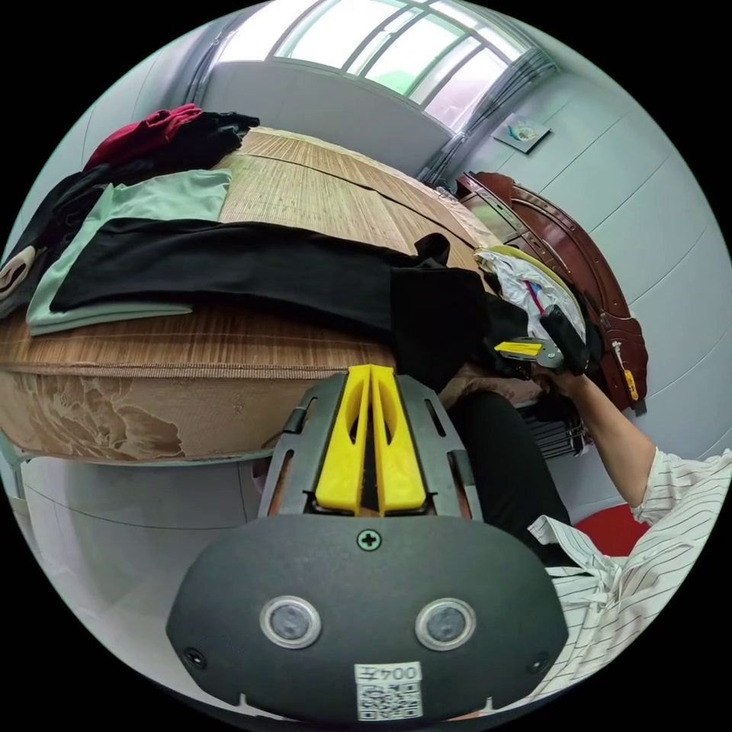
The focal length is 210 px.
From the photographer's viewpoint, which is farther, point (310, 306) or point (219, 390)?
point (310, 306)

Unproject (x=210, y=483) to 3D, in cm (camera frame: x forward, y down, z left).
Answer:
(58.5, 39.2, 56.1)

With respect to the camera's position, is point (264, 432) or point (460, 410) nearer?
point (264, 432)

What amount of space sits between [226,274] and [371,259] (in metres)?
0.28

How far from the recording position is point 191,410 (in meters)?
0.20

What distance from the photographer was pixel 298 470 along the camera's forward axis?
68 mm

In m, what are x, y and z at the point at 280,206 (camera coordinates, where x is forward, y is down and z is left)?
(0.383, -0.384, 0.202)

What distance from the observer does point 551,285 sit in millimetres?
685

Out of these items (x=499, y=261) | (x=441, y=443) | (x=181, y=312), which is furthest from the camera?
(x=499, y=261)

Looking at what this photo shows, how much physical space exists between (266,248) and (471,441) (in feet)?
1.68

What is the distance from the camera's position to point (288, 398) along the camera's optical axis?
0.828ft

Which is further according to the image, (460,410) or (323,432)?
(460,410)

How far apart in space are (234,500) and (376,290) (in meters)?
0.81

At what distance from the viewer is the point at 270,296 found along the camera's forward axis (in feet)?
0.75

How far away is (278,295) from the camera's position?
23.8 centimetres

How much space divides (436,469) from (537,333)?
94.0 cm

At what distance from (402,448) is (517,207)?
8.044 ft

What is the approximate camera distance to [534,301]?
2.355 feet

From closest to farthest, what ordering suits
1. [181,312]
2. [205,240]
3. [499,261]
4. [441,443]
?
[441,443] < [181,312] < [205,240] < [499,261]

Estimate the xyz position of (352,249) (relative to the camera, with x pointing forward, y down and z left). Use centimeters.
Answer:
(38.5, -24.3, 3.0)

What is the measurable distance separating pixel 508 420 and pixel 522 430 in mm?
40

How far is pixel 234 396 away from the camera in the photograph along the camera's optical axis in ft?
0.71

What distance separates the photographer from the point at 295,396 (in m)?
0.25
